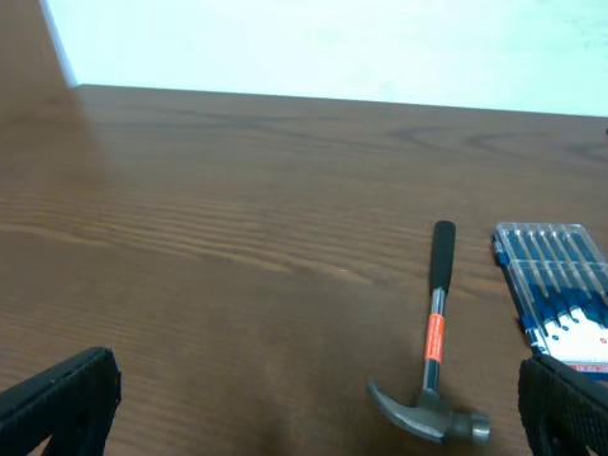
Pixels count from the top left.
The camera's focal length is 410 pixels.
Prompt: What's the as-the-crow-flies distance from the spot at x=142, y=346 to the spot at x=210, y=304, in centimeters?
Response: It comes to 5.2 cm.

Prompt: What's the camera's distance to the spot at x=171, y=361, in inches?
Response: Around 10.2 in.

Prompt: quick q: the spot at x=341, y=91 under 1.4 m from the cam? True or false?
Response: true

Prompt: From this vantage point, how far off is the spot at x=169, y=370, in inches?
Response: 10.1 in or so.

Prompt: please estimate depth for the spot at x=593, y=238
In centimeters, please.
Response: It's 33.0 cm away.

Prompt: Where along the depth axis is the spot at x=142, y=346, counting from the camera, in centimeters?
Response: 27.1 cm.

